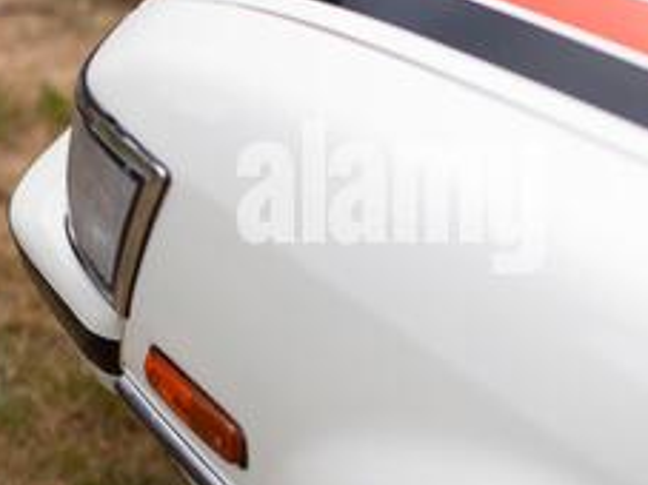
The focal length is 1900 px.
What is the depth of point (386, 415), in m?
1.499
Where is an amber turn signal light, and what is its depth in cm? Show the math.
Pixel: (195, 409)
Opposite edges: (147, 358), (246, 463)
Apparent span = sqrt((246 - 147)^2 + (463 - 358)^2) = 144 px
True span ≈ 12.8 cm
Depth = focal length * true span / apparent span = 1900 * 12.8 / 144 = 168.9 cm
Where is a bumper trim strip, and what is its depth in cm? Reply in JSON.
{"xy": [195, 466], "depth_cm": 171.5}
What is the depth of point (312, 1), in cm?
166.0
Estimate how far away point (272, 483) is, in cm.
161.3
